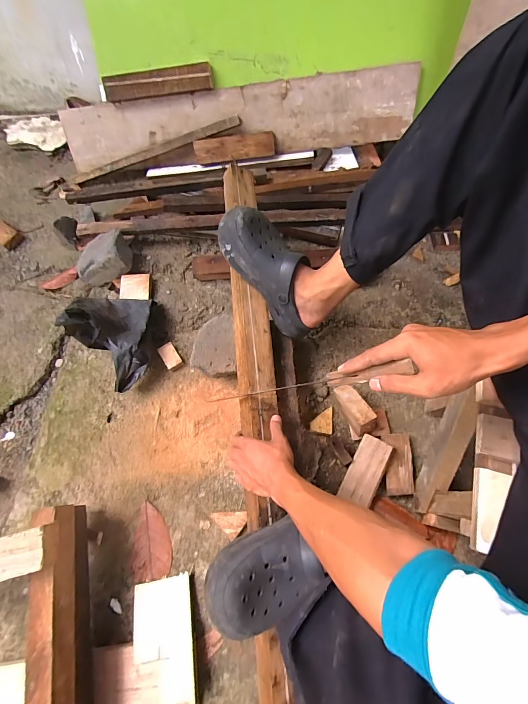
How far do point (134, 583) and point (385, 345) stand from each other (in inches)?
25.13

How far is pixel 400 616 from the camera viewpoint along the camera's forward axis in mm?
232

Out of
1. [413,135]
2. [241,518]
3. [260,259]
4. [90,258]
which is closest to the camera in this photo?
[413,135]

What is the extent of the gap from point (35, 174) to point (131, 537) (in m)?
1.117

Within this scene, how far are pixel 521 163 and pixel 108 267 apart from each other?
81.8cm

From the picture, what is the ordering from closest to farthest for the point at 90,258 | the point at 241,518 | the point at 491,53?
the point at 491,53, the point at 241,518, the point at 90,258

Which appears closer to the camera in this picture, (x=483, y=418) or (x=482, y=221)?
(x=482, y=221)

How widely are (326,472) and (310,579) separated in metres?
0.261

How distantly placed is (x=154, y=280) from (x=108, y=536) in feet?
1.971

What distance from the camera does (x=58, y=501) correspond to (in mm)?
694

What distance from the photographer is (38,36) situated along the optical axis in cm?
100.3

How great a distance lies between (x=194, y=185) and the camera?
0.902 metres

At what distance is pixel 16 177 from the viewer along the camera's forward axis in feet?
3.484

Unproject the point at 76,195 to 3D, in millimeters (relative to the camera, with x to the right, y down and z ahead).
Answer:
(-502, -420, 888)

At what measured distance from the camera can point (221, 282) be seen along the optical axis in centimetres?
87.6

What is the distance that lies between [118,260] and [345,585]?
80.8 centimetres

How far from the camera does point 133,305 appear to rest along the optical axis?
2.664 feet

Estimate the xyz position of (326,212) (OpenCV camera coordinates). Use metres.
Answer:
(0.160, -0.356, 0.846)

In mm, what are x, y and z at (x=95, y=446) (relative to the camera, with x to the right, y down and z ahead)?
(-371, 209, 730)

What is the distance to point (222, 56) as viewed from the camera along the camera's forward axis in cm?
85.6

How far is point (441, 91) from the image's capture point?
0.415 metres

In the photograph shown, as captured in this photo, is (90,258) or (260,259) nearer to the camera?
(260,259)
